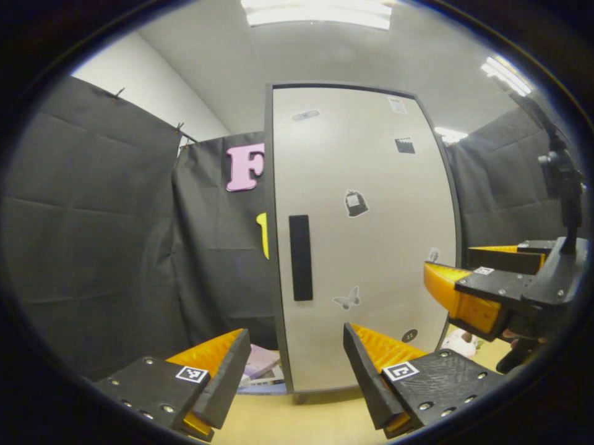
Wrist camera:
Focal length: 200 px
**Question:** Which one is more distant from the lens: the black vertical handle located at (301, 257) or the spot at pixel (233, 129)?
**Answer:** spot at pixel (233, 129)

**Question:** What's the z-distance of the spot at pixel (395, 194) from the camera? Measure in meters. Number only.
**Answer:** 0.326

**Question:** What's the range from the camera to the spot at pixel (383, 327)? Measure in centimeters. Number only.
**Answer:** 30.5

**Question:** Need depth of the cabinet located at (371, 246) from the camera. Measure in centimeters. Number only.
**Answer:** 31.8

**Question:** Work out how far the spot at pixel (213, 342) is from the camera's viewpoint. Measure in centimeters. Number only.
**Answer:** 10.1

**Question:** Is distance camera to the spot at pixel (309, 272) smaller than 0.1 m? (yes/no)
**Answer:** No.

